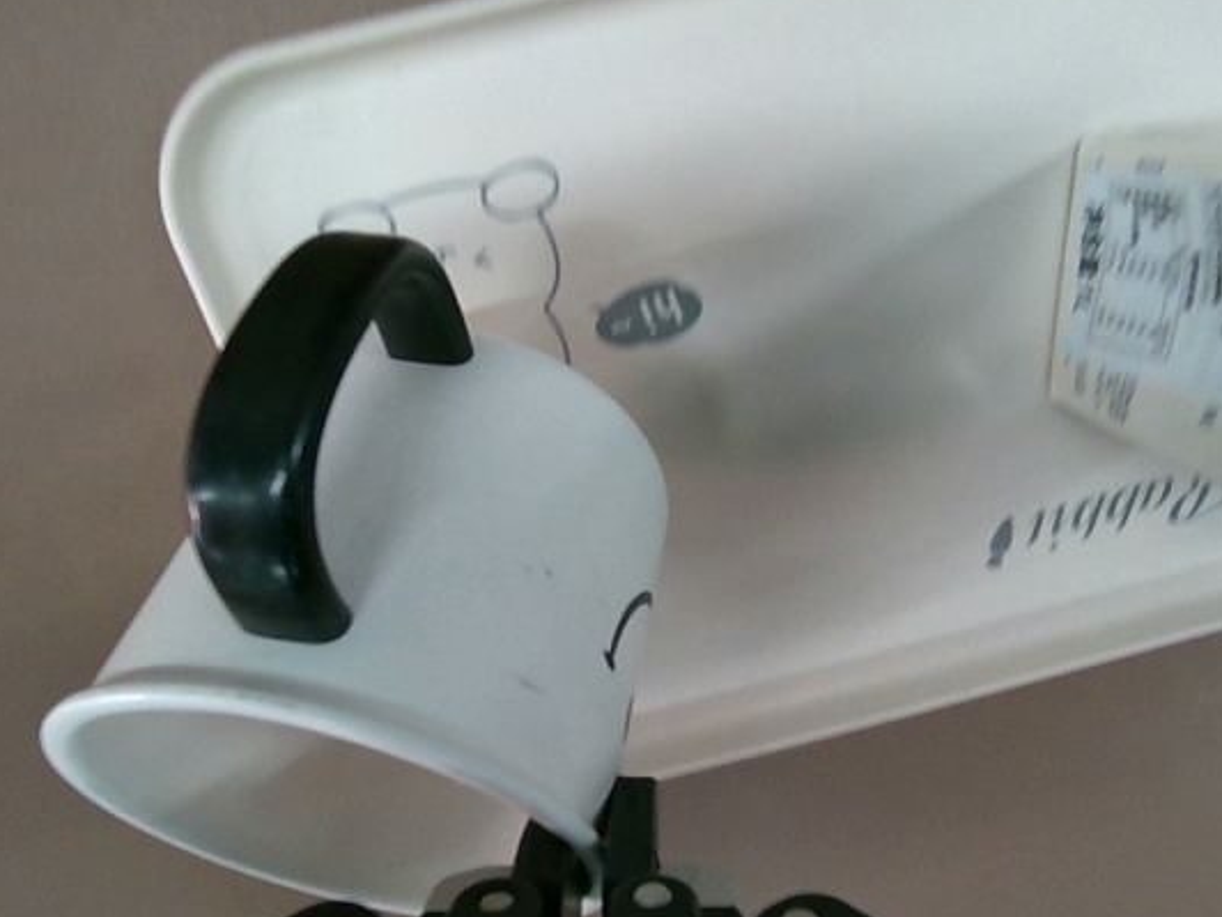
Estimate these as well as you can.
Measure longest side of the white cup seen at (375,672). approx. 109 mm
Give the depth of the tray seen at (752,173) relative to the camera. approx. 221 mm
